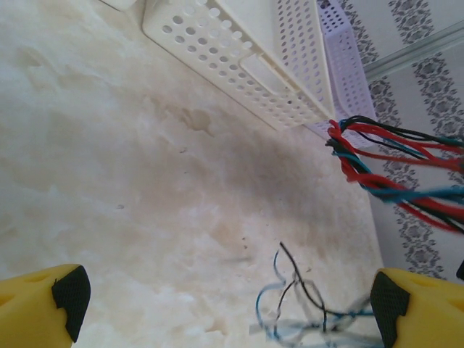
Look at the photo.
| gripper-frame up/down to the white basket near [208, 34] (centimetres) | 7.5 up |
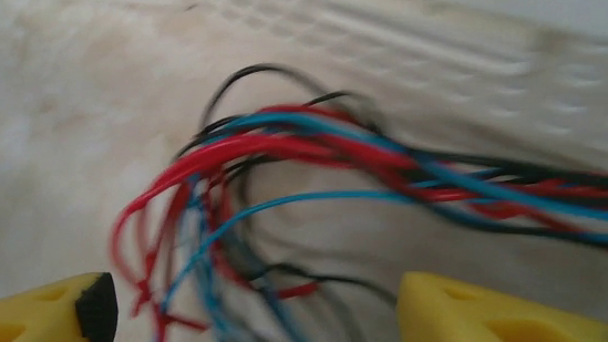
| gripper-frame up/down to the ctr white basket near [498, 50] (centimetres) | 4.3 up |
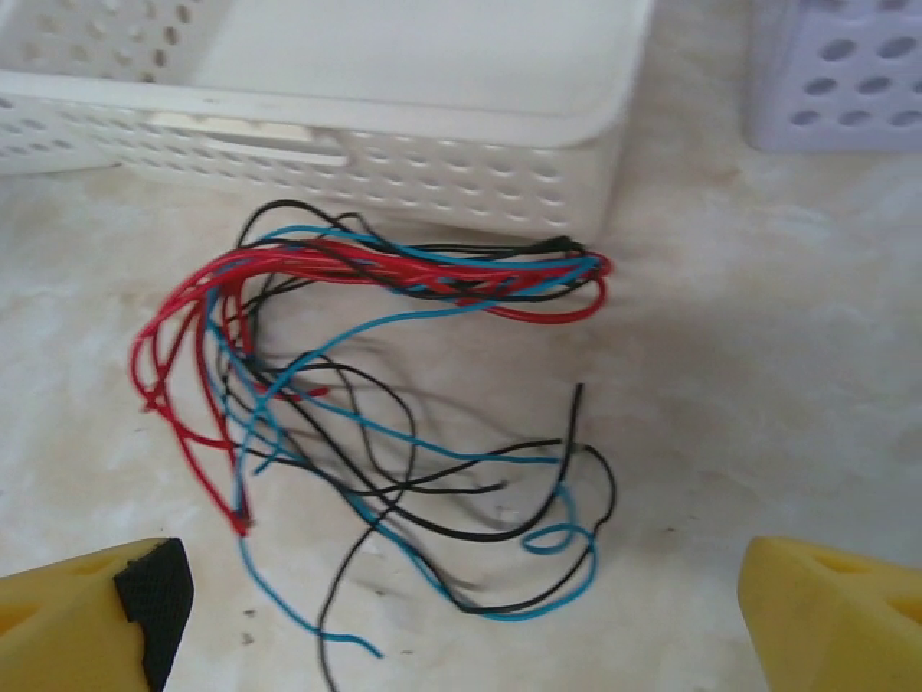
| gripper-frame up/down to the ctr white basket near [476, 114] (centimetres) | 6.4 up |
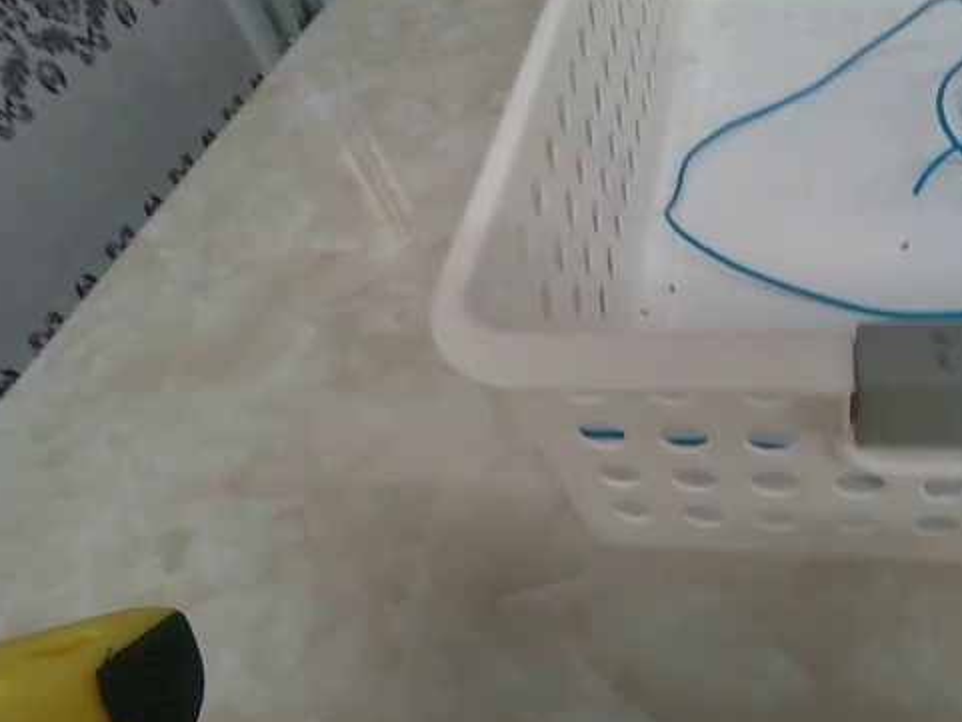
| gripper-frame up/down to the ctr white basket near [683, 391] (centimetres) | 2.2 up |
